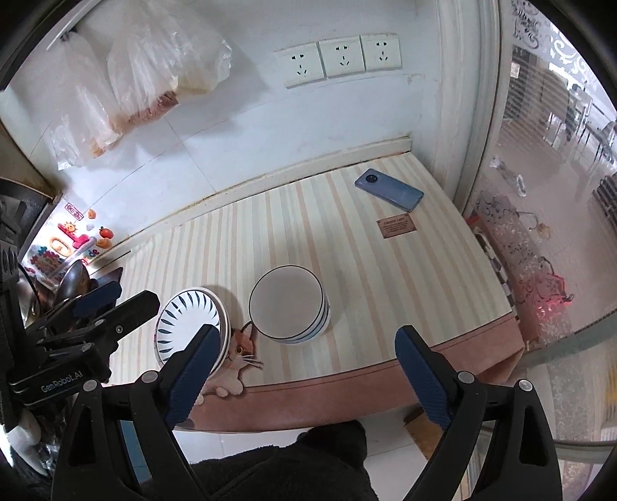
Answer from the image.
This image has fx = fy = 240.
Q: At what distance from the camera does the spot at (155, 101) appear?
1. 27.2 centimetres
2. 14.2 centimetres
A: 1
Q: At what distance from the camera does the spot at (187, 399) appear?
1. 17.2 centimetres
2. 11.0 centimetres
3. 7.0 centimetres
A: 3
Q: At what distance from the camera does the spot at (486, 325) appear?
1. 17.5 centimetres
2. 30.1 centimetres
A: 2
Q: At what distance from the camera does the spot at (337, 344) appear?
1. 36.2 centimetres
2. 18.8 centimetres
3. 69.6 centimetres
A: 1
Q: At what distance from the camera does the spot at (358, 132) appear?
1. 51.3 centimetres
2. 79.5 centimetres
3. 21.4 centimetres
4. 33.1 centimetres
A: 1
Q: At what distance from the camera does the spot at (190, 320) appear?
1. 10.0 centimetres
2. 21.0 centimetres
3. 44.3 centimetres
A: 3
